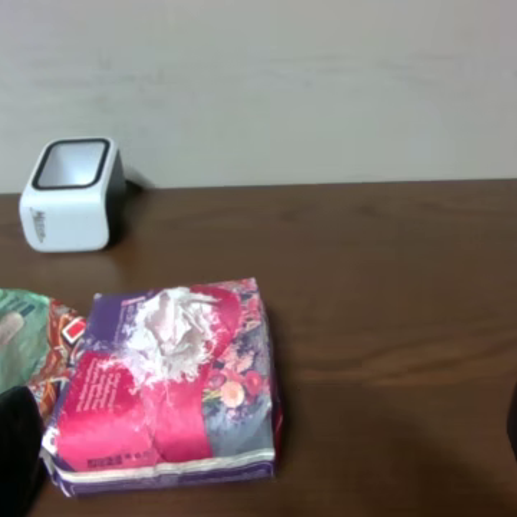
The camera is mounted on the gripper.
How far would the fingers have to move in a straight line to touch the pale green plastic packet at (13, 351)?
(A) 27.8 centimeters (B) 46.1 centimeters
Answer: A
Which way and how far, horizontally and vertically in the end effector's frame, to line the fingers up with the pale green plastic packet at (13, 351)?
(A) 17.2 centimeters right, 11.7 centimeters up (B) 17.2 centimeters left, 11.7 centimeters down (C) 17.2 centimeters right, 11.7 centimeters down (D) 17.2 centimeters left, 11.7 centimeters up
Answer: B
